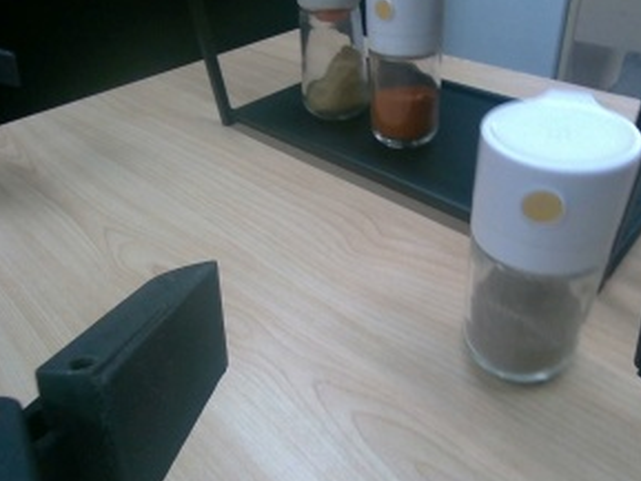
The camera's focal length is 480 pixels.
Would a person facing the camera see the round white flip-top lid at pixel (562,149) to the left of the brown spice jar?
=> yes
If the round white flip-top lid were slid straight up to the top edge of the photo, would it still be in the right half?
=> yes
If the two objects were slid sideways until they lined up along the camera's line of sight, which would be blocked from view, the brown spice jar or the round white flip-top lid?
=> the brown spice jar
